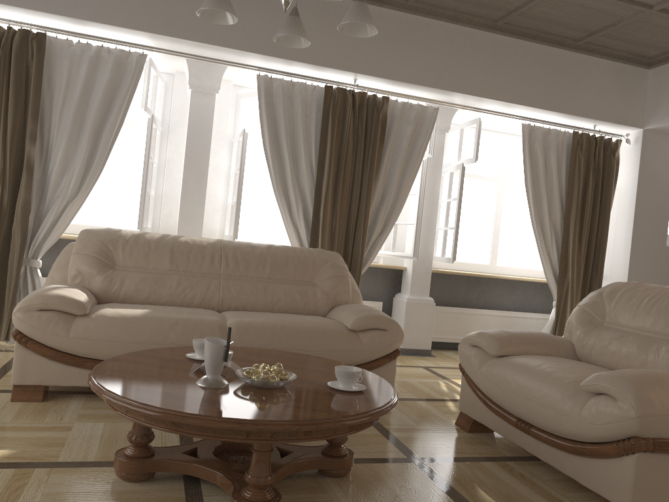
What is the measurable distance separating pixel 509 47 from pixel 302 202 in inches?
87.6

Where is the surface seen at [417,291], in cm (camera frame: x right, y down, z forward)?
(77, 38, 537)

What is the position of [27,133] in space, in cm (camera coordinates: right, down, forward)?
(-212, -82, 401)

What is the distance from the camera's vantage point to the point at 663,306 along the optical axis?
9.06 ft

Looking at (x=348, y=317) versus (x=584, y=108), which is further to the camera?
(x=584, y=108)

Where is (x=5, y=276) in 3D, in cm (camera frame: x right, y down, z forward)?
(-233, 18, 410)

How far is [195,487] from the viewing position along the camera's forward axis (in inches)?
83.1

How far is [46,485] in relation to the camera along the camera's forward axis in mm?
2013

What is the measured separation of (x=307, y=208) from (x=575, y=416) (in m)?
2.86

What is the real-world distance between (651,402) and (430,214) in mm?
3435

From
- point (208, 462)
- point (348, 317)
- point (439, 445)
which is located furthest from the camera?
point (348, 317)

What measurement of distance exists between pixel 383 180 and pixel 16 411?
318cm

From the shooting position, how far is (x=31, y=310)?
2.87m

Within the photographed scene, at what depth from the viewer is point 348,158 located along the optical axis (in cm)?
469

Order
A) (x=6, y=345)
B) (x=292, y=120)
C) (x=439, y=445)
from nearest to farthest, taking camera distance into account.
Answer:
1. (x=439, y=445)
2. (x=6, y=345)
3. (x=292, y=120)

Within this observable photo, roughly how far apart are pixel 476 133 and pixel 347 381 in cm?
369

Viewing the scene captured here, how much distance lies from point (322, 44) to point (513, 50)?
171cm

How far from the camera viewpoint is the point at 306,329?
330cm

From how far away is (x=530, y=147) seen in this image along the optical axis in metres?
5.29

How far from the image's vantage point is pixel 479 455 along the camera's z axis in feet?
9.08

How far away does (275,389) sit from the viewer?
208 cm

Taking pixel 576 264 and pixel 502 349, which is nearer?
pixel 502 349

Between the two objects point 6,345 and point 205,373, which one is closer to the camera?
point 205,373
